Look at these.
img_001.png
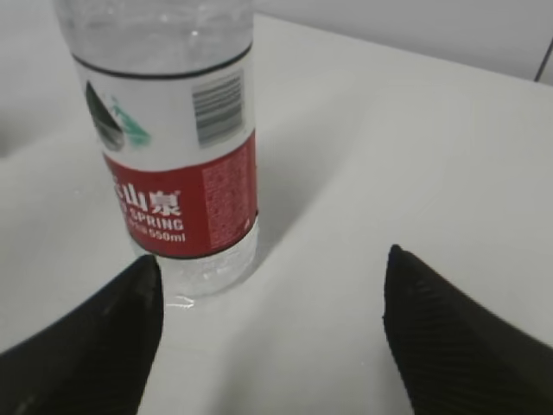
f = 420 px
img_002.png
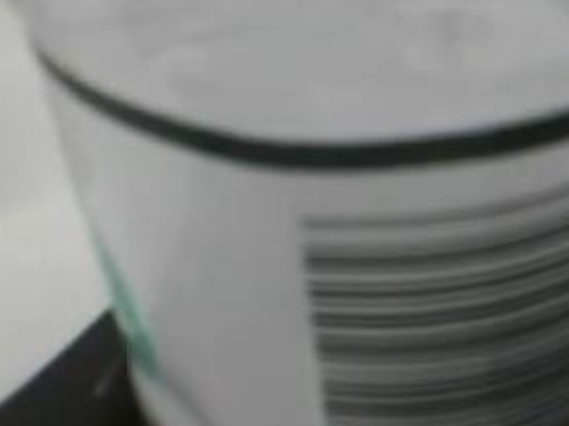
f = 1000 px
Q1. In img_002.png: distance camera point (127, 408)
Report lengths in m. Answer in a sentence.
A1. Point (127, 408) sits about 0.091 m away.

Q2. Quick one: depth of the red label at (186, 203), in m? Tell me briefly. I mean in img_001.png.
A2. Somewhere near 0.165 m.

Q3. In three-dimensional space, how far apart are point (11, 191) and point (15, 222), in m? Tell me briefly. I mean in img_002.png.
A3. About 0.013 m apart.

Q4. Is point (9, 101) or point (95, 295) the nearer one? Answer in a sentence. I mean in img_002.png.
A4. It's point (95, 295).

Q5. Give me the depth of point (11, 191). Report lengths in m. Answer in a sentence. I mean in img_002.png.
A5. I'd estimate 0.262 m.

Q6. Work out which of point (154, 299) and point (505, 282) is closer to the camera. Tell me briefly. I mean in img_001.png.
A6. Point (154, 299), it seems.

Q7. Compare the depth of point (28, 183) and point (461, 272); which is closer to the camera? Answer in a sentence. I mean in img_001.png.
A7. Point (461, 272) sits closer.

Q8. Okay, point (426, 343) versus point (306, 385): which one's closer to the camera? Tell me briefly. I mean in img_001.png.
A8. Closer: point (426, 343)

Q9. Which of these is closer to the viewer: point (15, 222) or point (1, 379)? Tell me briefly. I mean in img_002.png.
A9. Closer: point (1, 379)

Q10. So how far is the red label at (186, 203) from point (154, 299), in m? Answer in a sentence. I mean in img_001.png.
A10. The distance is about 0.060 m.

